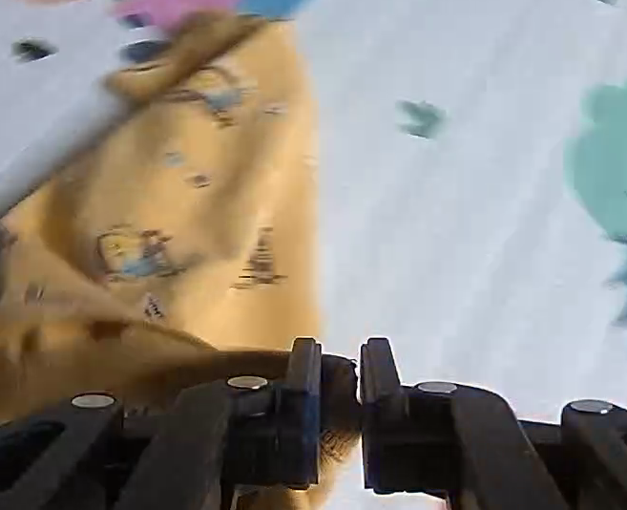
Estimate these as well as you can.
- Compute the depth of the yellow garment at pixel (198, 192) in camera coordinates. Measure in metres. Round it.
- Roughly 0.26 m.
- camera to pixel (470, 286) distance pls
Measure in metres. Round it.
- Roughly 0.30 m.
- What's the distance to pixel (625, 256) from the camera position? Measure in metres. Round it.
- Roughly 0.31 m.
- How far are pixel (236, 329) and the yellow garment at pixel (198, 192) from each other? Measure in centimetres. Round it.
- Roughly 6 cm.
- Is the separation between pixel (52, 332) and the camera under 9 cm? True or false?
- False.
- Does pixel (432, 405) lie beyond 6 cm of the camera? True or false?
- True.
